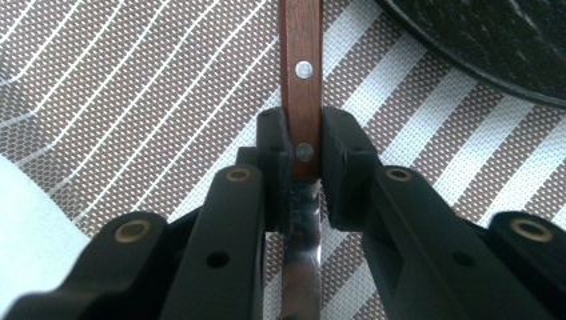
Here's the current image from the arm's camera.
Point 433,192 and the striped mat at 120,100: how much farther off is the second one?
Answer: Approximately 1.4 in
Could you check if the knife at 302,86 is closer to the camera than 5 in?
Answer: Yes
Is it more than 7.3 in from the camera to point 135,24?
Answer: No
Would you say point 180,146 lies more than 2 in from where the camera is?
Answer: Yes
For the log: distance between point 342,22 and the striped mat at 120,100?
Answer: Approximately 3.4 in
